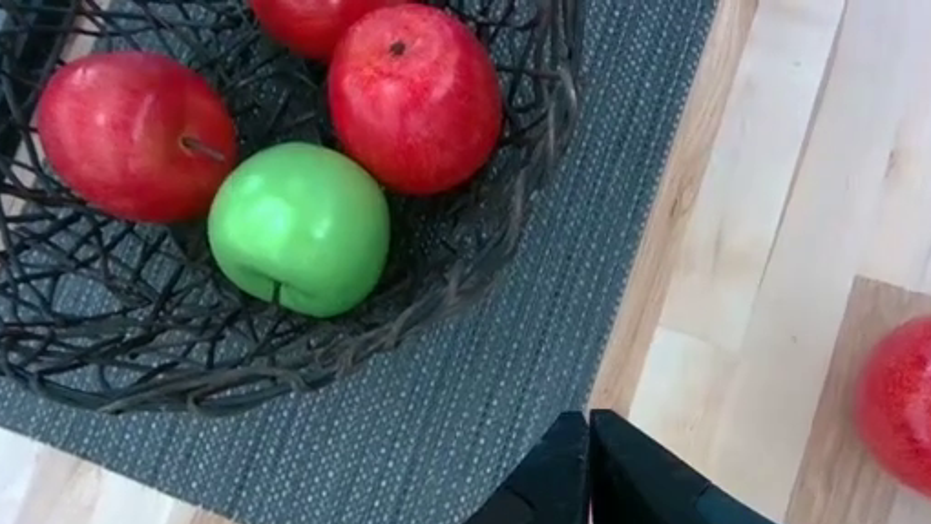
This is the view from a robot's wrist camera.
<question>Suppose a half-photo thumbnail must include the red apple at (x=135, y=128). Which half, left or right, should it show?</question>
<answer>Left.</answer>
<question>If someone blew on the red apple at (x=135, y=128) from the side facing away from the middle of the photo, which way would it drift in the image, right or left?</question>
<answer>Right.</answer>
